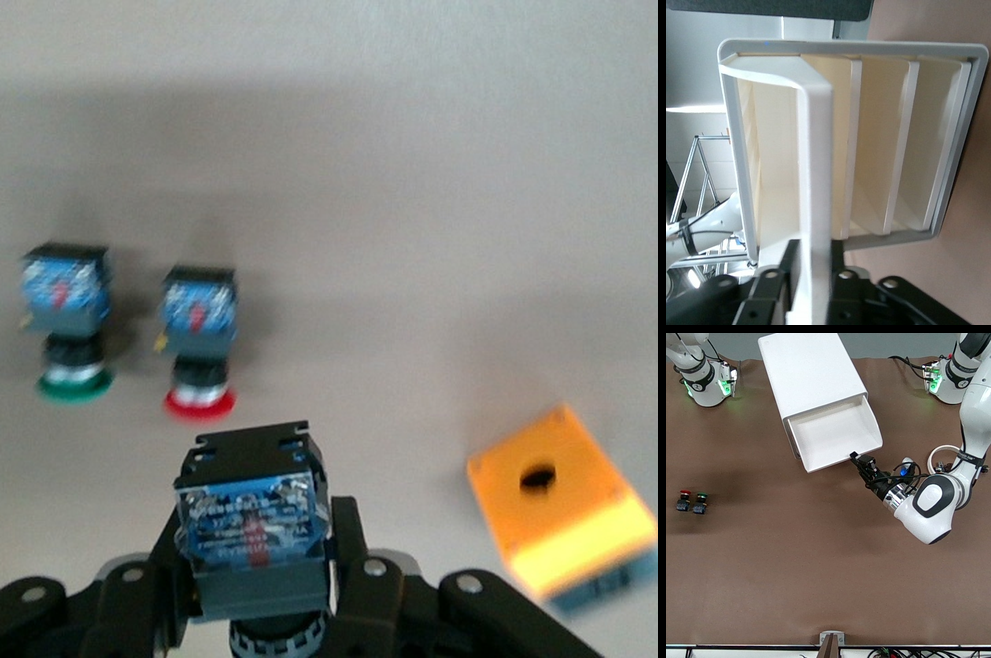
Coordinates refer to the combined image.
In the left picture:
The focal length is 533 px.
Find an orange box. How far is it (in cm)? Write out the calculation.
Pixel: (566, 521)
Edge pixels: (501, 560), (628, 483)
Apparent size = √((628 - 501)² + (560 - 483)²) = 149 px
Actual size ≈ 7.4 cm
Distance = focal length · actual size / apparent size = 533 · 7.4 / 149 = 26.5 cm
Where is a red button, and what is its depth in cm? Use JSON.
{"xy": [196, 336], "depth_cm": 27.0}
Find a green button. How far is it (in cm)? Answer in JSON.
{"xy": [66, 322], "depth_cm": 26.7}
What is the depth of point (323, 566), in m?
0.131
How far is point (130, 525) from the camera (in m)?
0.370
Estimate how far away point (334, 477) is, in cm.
34.9
